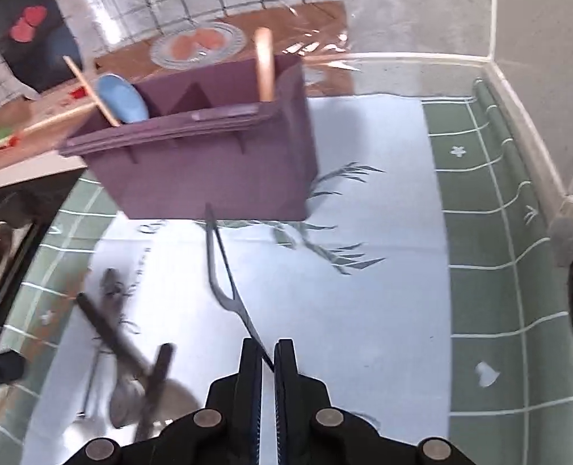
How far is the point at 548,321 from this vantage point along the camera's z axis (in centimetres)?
15.2

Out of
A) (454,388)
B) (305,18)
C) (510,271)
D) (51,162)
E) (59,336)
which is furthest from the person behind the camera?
(51,162)

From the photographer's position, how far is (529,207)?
19.2cm

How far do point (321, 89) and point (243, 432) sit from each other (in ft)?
1.127

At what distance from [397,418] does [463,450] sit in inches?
1.71

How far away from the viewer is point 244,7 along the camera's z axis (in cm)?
29.6

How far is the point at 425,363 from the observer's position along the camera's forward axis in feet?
0.594

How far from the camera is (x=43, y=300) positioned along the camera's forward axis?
0.266 metres

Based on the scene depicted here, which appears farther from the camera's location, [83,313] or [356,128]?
[356,128]

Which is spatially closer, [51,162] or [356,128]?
[356,128]

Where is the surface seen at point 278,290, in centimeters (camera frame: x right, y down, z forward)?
(-0.5, 3.8, 23.2)

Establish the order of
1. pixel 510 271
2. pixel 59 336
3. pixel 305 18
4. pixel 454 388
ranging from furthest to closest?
pixel 305 18 > pixel 59 336 > pixel 510 271 > pixel 454 388

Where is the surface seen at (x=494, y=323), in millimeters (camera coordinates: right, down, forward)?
(129, 53, 183)

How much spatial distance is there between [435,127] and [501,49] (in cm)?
11.1

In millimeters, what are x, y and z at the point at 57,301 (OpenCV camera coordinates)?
(-210, 60, 266)

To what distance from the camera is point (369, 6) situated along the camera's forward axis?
0.906 feet

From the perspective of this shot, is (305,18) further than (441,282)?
Yes

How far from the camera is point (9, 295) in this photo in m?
0.285

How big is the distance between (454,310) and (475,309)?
1.4 cm

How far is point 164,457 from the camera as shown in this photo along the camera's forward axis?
5.8 cm

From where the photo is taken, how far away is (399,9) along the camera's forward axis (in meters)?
0.272

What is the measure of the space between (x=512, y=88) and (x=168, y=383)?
36.2cm

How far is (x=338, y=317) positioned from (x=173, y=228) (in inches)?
6.34
